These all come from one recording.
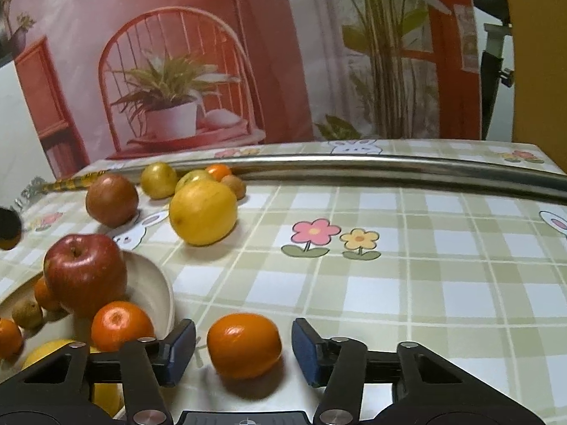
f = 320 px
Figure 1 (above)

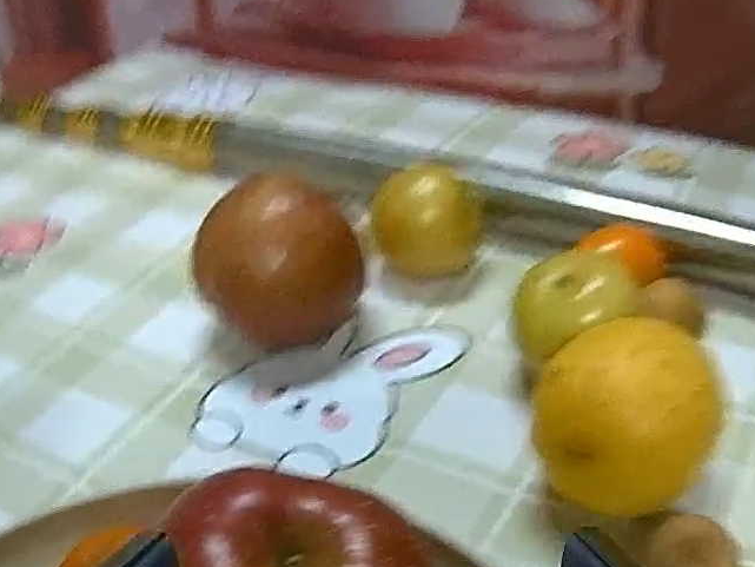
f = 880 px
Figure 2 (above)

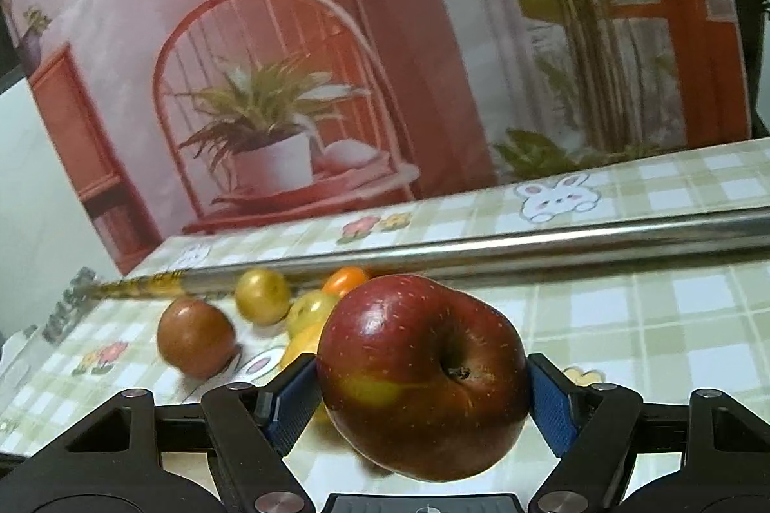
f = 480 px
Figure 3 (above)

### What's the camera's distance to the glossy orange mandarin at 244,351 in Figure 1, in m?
roughly 0.131 m

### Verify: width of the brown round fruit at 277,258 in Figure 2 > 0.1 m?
no

